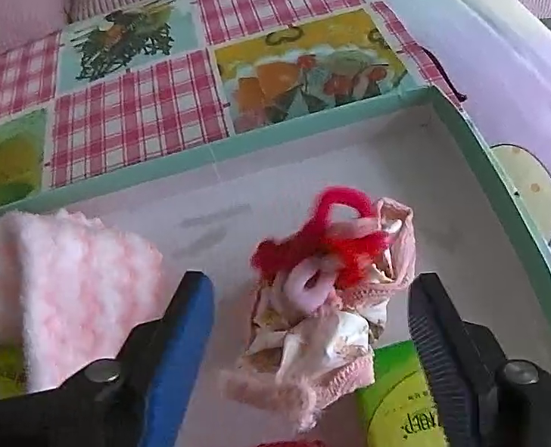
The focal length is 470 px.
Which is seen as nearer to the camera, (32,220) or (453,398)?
(453,398)

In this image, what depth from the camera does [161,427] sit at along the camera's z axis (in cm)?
8.0

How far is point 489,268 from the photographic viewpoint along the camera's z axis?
0.663 feet

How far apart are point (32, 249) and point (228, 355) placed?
98 millimetres

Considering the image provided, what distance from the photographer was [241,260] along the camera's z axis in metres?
0.230

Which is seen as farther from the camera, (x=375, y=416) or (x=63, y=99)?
(x=63, y=99)

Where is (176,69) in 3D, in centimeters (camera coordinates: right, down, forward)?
(-7.1, -10.6, 31.0)

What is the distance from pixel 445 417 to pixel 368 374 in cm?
7.2

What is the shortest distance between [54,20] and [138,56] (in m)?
0.198

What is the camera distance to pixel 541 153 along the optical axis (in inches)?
9.11

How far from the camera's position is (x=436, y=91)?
0.225m

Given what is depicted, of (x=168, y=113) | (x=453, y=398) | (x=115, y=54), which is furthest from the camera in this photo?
(x=115, y=54)

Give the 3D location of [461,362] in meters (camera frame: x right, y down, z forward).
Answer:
(0.035, 0.028, 0.082)

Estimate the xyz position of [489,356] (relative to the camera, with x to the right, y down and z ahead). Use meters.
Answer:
(0.041, 0.027, 0.083)

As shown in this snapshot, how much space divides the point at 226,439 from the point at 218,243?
97 millimetres

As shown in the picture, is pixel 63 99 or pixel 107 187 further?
pixel 63 99

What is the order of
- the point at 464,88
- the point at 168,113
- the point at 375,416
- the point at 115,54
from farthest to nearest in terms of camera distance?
1. the point at 115,54
2. the point at 168,113
3. the point at 464,88
4. the point at 375,416

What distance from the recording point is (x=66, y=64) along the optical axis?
0.332 m

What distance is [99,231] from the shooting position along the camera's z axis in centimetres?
20.5

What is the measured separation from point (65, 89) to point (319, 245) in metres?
0.254

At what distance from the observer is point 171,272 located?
0.760 feet

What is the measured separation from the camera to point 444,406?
88 mm
